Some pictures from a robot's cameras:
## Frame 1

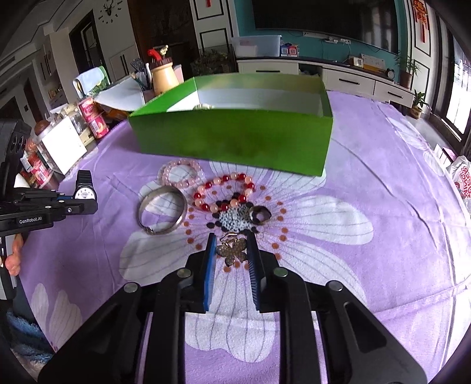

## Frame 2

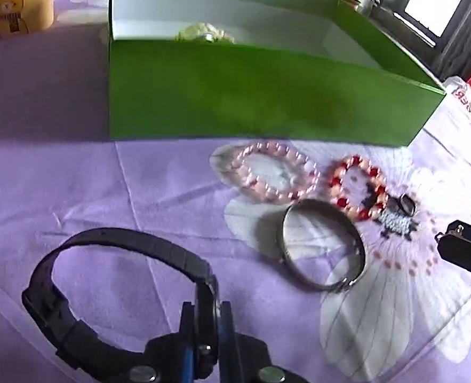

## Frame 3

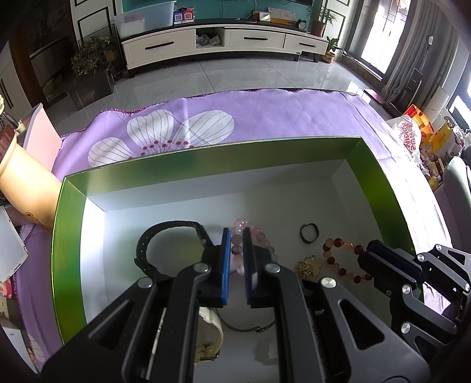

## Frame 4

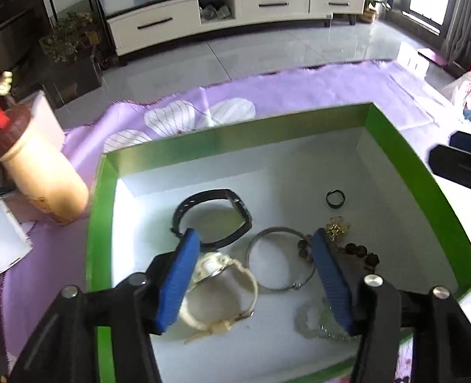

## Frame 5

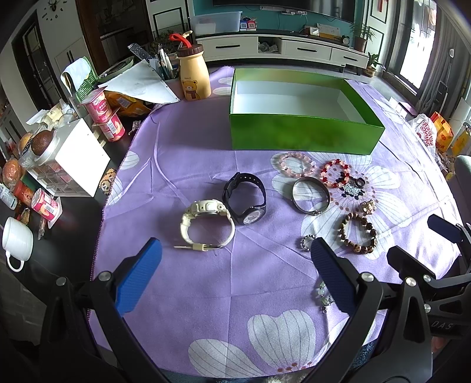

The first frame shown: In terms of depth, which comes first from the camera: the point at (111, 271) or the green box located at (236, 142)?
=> The point at (111, 271) is in front.
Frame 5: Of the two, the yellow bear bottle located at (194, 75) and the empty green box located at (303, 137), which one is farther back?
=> The yellow bear bottle is the farther one.
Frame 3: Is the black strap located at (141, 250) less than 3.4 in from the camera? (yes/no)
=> No
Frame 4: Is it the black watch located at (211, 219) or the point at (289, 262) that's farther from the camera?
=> The more distant is the black watch located at (211, 219).
